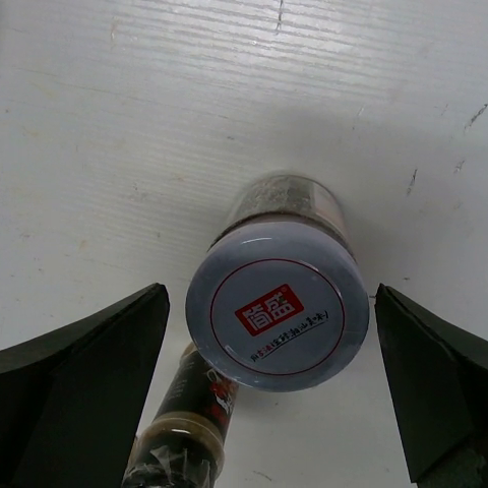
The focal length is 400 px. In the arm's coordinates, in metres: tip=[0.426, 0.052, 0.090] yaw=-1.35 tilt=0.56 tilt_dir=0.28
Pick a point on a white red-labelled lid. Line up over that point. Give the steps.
White red-labelled lid: pixel (278, 304)
Where the gripper would land: (271, 294)
Error right in the image ≈ 0.004 m
Error up in the image ≈ 0.006 m (measured parallel to the ground, though from here the point appears below the landing spot)
Image right, in the arm's axes = (cos(yaw), sin(yaw)) = (cos(-1.35), sin(-1.35)) = (0.219, -0.976)
Image up, in the arm's axes = (-sin(yaw), cos(yaw)) = (0.976, 0.219)
Move = error right · image right + error up · image up = 0.004 · (0.219, -0.976) + 0.006 · (0.976, 0.219) = (0.007, -0.003) m
Target = tip + move = (0.426, 0.052) + (0.007, -0.003) = (0.433, 0.049) m
Distance to move = √(0.007² + (-0.003)²) = 0.008 m
Already lined up (within 0.02 m)? 0.008 < 0.02, so yes
